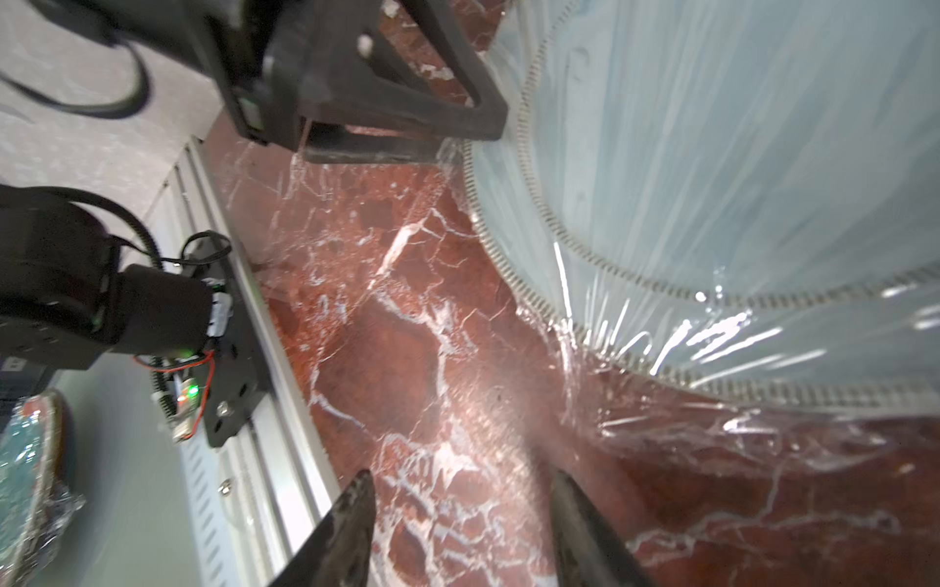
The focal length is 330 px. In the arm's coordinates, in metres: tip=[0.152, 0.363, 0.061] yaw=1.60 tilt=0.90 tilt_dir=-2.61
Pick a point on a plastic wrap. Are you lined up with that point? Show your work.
Plastic wrap: at (703, 198)
Going straight down, the gripper lands at: (527, 459)
Gap right in the picture ≈ 0.075 m
Gap up in the picture ≈ 0.089 m
Picture right, in the arm's axes = (cos(yaw), sin(yaw)) = (cos(1.60), sin(1.60)) = (-0.029, 1.000)
Picture up, in the arm's axes = (-sin(yaw), cos(yaw)) = (-1.000, -0.029)
Move = gap right × picture right + gap up × picture up = 0.075 × (-0.029, 1.000) + 0.089 × (-1.000, -0.029) = (-0.091, 0.072) m
Target = tip + move = (0.152, 0.363) + (-0.091, 0.072) = (0.061, 0.435) m
Distance to move = √((-0.091)² + 0.072²) = 0.116 m
Lined up (within 0.02 m)? 0.116 ≥ 0.02, so no
